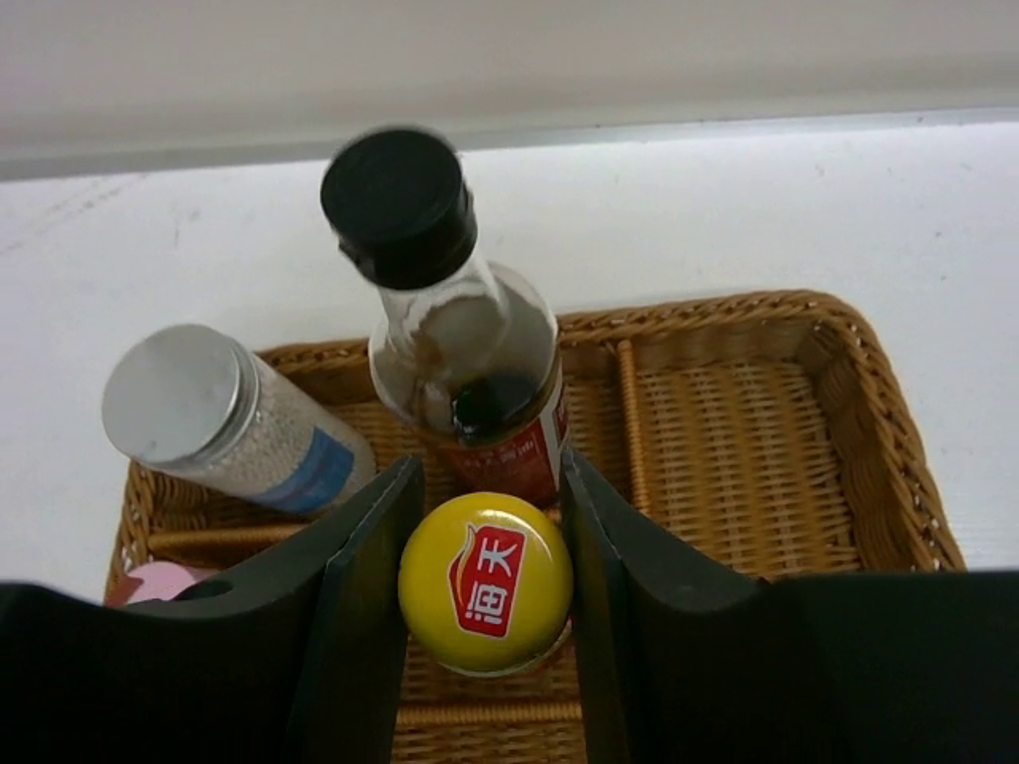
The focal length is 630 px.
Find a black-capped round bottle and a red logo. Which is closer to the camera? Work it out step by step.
Black-capped round bottle: at (465, 357), depth ≈ 18.3 cm
Red logo: at (486, 565), depth ≈ 10.3 cm
Comparison: 10.3 < 18.3
Answer: red logo
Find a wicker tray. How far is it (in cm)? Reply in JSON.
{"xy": [749, 420], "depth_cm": 35.2}
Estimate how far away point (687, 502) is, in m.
0.338
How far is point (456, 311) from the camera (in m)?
0.165
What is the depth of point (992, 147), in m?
0.406
